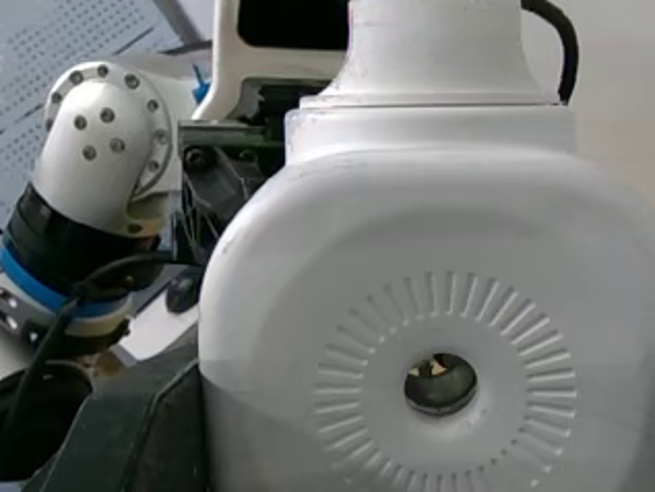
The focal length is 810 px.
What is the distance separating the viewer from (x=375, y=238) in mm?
88

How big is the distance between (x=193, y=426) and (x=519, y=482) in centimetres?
3.8

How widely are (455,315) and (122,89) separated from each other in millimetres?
269

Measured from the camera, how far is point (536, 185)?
0.087 metres

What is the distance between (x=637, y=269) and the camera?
0.088 meters

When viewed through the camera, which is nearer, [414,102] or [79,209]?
[414,102]

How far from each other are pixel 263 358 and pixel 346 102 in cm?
3.2

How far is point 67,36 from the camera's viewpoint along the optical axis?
54.07 inches

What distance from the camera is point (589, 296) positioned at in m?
0.088

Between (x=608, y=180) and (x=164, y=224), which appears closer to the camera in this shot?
(x=608, y=180)

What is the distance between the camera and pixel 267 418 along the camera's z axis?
0.297 ft

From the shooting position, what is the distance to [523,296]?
89 millimetres

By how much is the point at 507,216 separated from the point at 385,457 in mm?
31

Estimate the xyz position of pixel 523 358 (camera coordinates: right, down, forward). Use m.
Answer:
(0.022, 0.013, 0.090)

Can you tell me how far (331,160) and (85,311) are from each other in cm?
29.6

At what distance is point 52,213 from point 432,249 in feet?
0.935

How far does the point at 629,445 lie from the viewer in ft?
0.295

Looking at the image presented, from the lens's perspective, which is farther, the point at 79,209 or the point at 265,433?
the point at 79,209

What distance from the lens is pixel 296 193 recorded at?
88 mm

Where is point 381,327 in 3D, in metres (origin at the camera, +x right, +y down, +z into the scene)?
(0.006, 0.009, 0.090)

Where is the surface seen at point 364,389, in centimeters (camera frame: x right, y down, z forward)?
(0.4, 1.6, 9.1)
